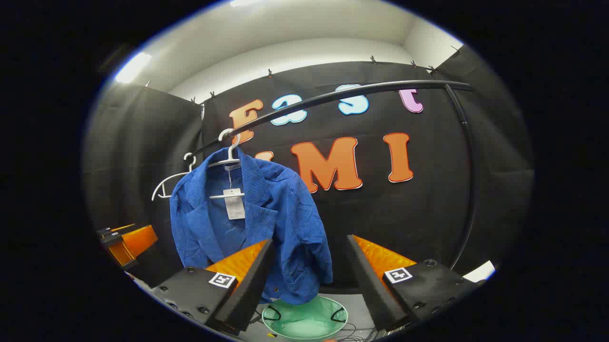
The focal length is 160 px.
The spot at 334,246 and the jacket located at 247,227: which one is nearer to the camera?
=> jacket located at 247,227
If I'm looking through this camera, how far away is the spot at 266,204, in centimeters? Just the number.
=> 36
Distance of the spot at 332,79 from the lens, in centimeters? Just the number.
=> 83
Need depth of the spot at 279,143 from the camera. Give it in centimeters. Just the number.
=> 87
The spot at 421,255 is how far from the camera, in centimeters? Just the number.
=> 69
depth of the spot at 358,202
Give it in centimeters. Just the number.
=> 79
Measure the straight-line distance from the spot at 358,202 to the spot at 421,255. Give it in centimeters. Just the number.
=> 72
